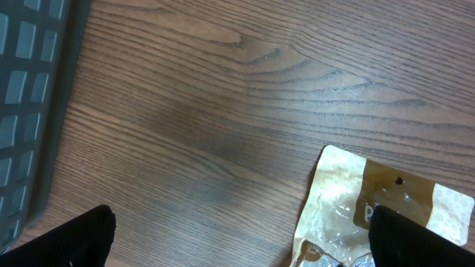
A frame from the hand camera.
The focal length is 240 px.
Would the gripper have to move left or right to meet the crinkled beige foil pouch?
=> Right.
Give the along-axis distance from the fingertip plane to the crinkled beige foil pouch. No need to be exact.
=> 127 millimetres.
